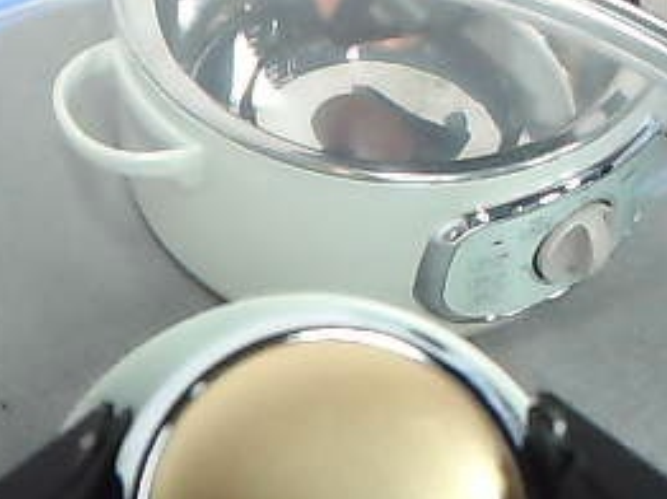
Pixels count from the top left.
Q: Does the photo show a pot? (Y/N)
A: Y.
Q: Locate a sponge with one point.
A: I don't see any sponge in this image.
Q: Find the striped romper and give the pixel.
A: The camera can't see the striped romper from here.
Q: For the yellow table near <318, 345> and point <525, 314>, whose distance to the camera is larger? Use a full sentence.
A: This image doesn't seem to have a yellow table in it.
